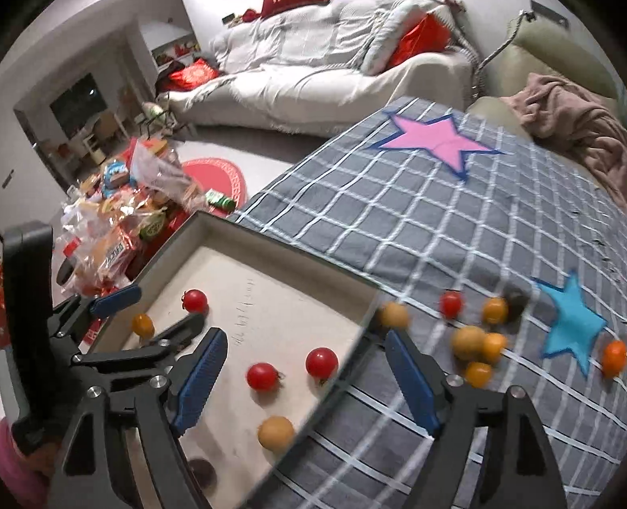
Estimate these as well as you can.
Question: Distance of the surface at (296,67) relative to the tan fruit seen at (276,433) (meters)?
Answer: 1.718 meters

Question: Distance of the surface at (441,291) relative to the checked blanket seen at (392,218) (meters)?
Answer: 0.093 meters

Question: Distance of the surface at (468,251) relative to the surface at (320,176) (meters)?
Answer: 0.196 meters

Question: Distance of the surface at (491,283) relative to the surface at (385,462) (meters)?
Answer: 0.170 meters

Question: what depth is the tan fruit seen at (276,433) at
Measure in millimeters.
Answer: 122 millimeters

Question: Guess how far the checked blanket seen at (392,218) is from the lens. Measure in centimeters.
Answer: 24.4 centimeters

